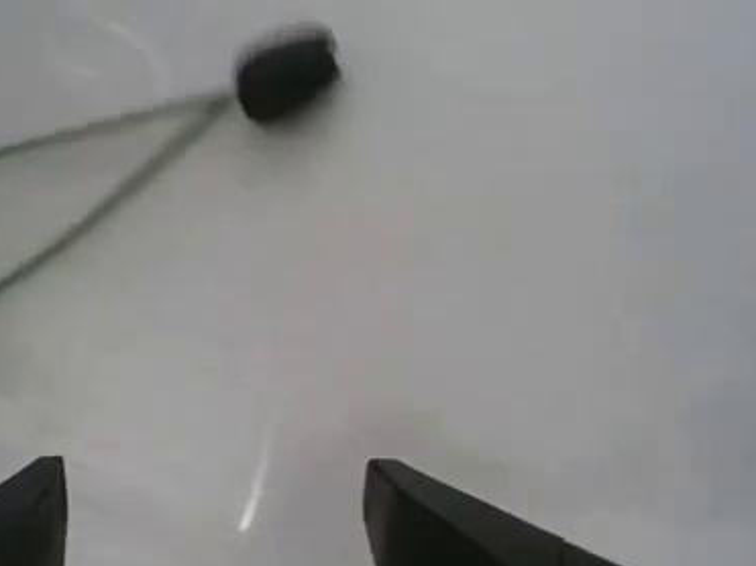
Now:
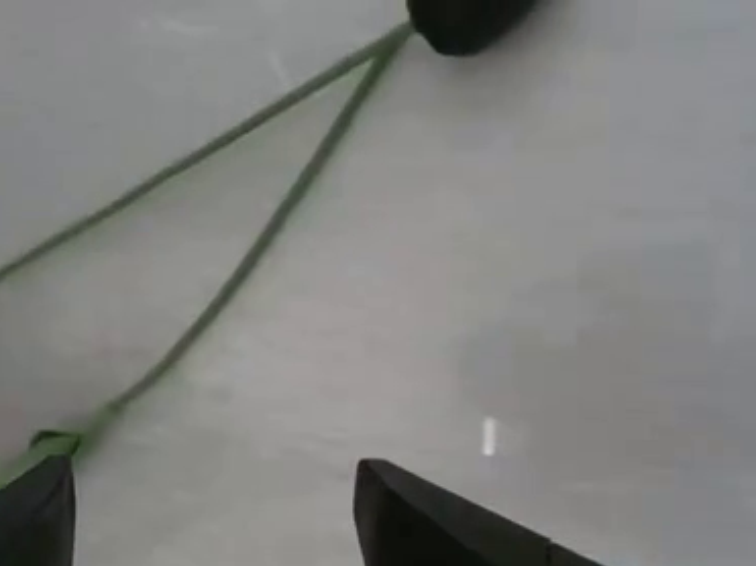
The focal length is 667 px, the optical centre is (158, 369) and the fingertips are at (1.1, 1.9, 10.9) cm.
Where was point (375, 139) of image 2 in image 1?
[194, 170]
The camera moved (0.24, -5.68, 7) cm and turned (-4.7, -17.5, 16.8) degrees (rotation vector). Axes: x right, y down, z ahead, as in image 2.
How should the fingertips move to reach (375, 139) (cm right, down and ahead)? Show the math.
In image 1: (194, 170)
Lens distortion: small
Without the rotation = (194, 170) rotated by (4.7, 17.5, -16.8) degrees = (335, 64)
Shift in y = 64 − 139 = -75 px
Pixels from centre = 64 − 369 = -305 px
Depth = (focal length × move down − pixels from centre × move ahead) / shift = (667 × (-5.68) − (-305) × 7) / (-75) = (-3788.56 − (-2135)) / (-75) = -1653.56 / (-75) = 22.0 cm
Right of the camera = (x − centre x) × depth / focal length = (375 − 158) × 22.0 / 667 = 7.2 cm
Down from the camera = (y − centre y) × depth / focal length = (139 − 369) × 22.0 / 667 = -7.6 cm
From the fingertips = (right, down, depth) − fingertips = (7.2, -7.6, 22.0) − (1.1, 1.9, 10.9) = (6.1, -9.5, 11.1) cm
Would the fingertips close on that exact spot? no
